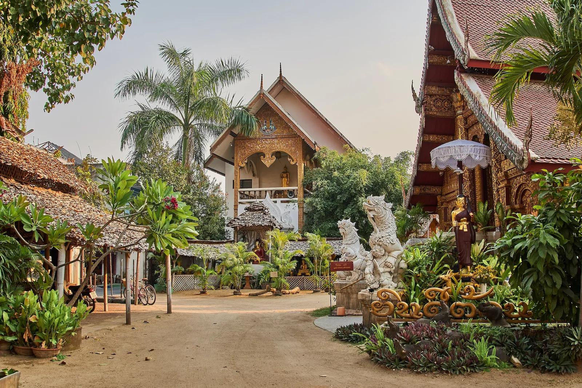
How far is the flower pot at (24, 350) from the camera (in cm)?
769.5
